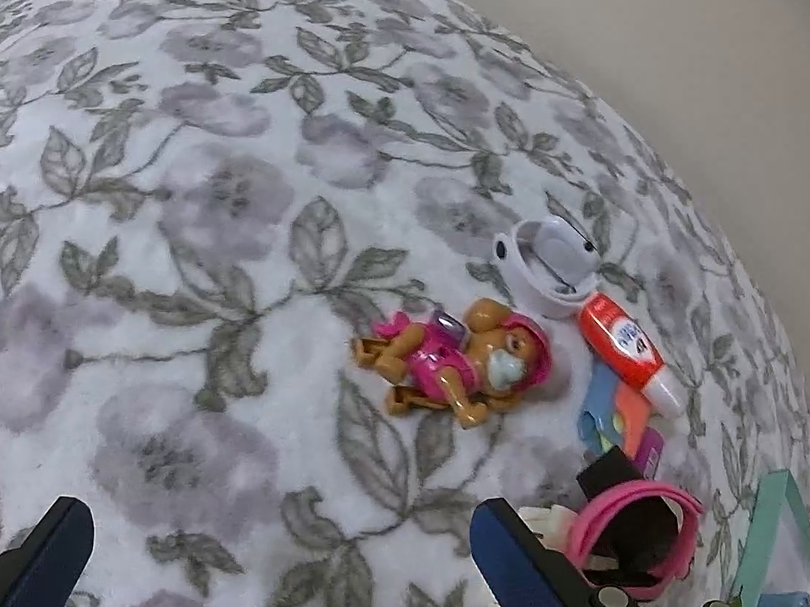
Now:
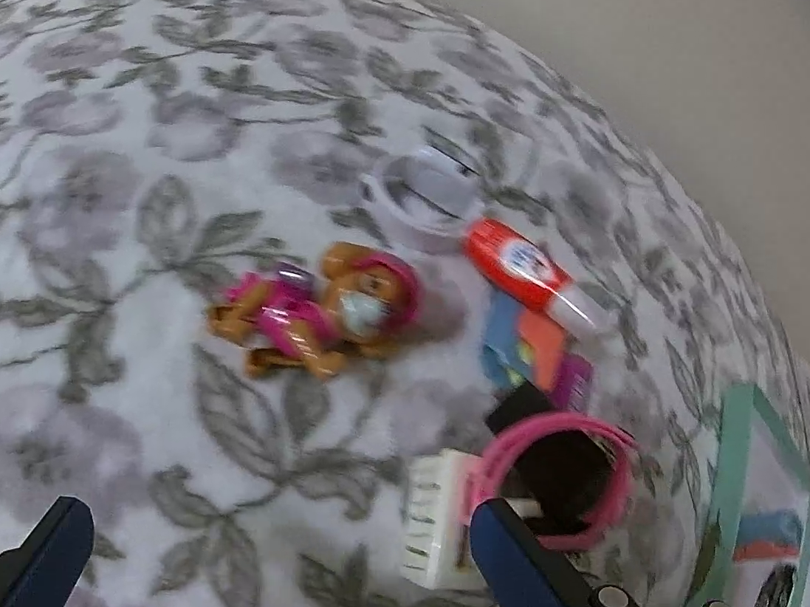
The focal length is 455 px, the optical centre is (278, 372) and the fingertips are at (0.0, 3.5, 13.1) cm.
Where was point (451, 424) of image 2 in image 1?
[549, 479]
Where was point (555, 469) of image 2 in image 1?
[633, 529]
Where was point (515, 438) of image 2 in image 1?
[613, 500]
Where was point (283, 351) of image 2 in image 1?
[426, 393]
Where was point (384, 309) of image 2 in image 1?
[522, 368]
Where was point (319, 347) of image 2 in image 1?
[464, 396]
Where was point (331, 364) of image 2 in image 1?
[476, 414]
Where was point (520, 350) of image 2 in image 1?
[614, 419]
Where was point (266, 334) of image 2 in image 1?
[415, 375]
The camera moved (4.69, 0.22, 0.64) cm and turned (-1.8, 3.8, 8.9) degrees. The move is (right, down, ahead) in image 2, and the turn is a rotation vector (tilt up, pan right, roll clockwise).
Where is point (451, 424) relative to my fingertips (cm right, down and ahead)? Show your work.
Same point in image 1: (549, 479)
Lens distortion: too large to triangulate
Estimated depth: about 18.9 cm
Right of the camera: about 7.6 cm
Down from the camera: about 2.3 cm
From the fingertips = (right, down, depth) - fingertips = (7.6, 2.3, 18.9) - (0.0, 3.5, 13.1) = (7.6, -1.2, 5.8) cm
If I closed now, would that point be between the fingertips? no
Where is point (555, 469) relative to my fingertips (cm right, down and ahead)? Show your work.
Same point in image 1: (633, 529)
Lens distortion: too large to triangulate
Estimated depth: about 13.7 cm
Right of the camera: about 9.8 cm
Down from the camera: about 3.4 cm
From the fingertips = (right, down, depth) - fingertips = (9.8, 3.4, 13.7) - (0.0, 3.5, 13.1) = (9.8, -0.1, 0.6) cm
If I closed now, would that point be between the fingertips? no
